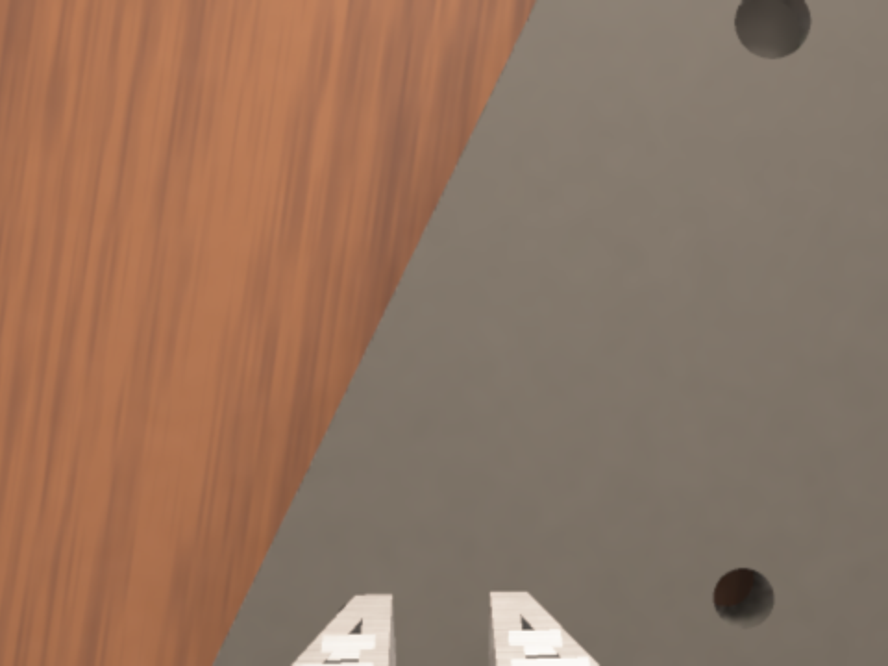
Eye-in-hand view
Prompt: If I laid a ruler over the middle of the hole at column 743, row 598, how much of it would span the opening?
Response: 1.3 cm

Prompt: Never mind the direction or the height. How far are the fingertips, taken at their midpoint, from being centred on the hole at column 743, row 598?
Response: 6.3 cm

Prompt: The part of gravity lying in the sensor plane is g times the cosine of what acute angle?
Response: 86°

